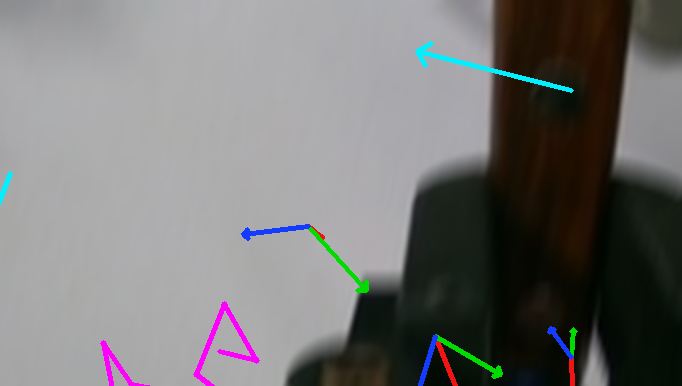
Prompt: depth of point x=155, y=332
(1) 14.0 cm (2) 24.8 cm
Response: 2

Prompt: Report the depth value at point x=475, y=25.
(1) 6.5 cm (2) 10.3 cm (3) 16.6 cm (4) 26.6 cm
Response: 4

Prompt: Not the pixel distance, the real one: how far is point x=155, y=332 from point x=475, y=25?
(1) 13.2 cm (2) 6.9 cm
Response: 1

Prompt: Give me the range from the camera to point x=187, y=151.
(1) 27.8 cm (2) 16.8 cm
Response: 1

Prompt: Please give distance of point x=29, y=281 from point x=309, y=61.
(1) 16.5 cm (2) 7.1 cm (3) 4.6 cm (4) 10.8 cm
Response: 4

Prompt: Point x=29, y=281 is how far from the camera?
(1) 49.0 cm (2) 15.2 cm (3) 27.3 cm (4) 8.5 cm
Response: 3

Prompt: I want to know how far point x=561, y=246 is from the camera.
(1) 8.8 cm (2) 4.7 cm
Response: 1

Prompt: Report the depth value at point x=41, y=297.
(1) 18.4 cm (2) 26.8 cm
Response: 2

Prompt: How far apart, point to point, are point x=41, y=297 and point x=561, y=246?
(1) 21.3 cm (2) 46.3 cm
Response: 1

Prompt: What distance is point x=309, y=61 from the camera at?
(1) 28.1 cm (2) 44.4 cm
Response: 1

